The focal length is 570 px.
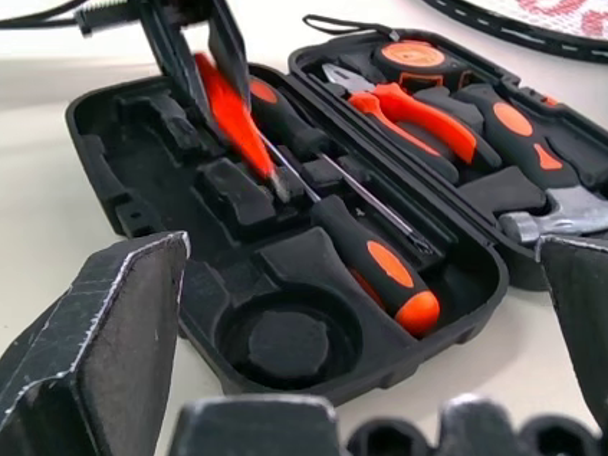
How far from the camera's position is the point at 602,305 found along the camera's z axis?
8.0 cm

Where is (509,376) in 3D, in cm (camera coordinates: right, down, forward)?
(9.0, 6.4, 24.3)

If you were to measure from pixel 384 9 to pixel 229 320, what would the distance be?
0.44 metres

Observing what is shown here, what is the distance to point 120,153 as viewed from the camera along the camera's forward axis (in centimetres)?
32.2

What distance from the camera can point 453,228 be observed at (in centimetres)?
27.8

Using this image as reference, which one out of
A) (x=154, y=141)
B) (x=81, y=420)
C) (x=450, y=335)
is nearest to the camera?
(x=81, y=420)

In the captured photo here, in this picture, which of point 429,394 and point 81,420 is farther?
point 429,394

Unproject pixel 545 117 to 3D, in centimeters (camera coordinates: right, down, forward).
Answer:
(16.1, -7.4, 37.2)

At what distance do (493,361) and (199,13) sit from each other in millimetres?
233

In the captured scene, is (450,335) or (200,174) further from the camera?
(200,174)

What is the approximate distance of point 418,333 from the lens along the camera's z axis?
0.781ft

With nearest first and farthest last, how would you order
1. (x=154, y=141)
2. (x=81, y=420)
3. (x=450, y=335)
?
1. (x=81, y=420)
2. (x=450, y=335)
3. (x=154, y=141)

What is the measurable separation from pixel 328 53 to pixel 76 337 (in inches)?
15.22

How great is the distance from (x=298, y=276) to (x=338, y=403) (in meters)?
0.06

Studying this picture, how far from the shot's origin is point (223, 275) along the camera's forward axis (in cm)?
25.5

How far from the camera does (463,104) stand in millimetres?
374

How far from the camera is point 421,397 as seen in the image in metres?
0.23

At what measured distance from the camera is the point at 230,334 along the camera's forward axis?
0.23m

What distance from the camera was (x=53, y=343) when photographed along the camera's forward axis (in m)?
0.06

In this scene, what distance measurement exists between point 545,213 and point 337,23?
29.7 cm

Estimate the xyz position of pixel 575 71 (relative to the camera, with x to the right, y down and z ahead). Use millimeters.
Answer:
(244, -141, 500)

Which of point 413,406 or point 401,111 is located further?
point 401,111
